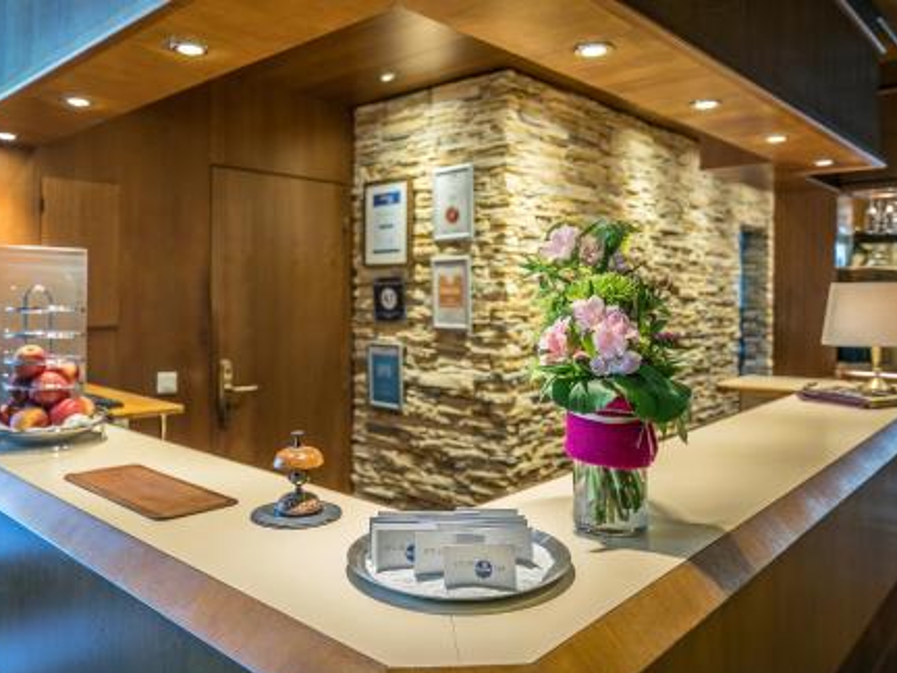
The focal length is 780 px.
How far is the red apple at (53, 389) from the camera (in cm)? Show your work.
Opposite edges: (62, 375), (37, 404)
Physical span ~ 10.4 cm
Apparent span = sqrt((62 - 37)**2 + (404 - 375)**2) = 38 px
Distance from the camera = focal length * physical span / apparent span = 780 * 10.4 / 38 = 213.5 cm
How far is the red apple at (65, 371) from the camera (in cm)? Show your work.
Opposite edges: (48, 360), (80, 377)
Physical span ~ 10.2 cm
Apparent span = sqrt((80 - 48)**2 + (377 - 360)**2) = 36 px
Distance from the camera = focal length * physical span / apparent span = 780 * 10.2 / 36 = 221.0 cm
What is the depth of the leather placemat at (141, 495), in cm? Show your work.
Opposite edges: (65, 476), (237, 501)
Physical span ~ 35.7 cm
Apparent span = sqrt((237 - 65)**2 + (501 - 476)**2) = 174 px
Distance from the camera = focal length * physical span / apparent span = 780 * 35.7 / 174 = 160.0 cm
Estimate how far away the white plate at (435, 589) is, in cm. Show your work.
Opposite edges: (349, 571), (572, 564)
Physical span ~ 31.3 cm
Apparent span = sqrt((572 - 349)**2 + (571 - 564)**2) = 223 px
Distance from the camera = focal length * physical span / apparent span = 780 * 31.3 / 223 = 109.5 cm
